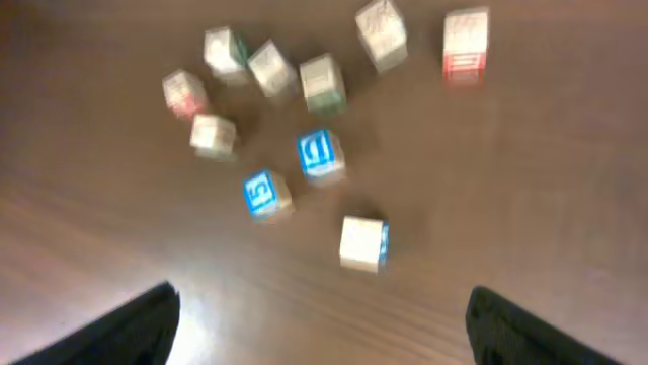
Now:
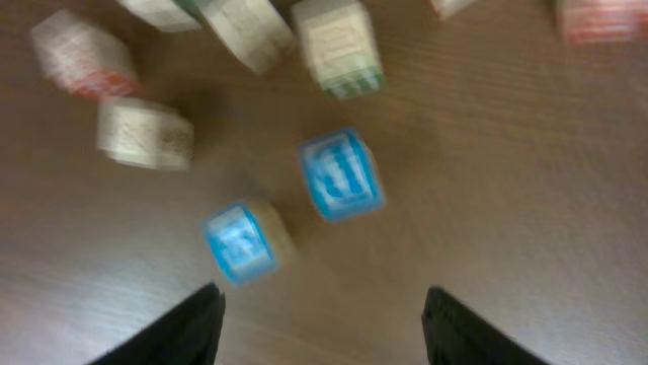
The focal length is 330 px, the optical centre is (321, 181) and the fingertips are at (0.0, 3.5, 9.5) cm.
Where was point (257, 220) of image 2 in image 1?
[270, 177]
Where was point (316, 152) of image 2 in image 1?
[306, 140]
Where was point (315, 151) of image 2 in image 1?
[305, 140]
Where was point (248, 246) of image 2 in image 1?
[261, 189]
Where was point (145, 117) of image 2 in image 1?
[211, 120]
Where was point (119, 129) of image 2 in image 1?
[198, 128]
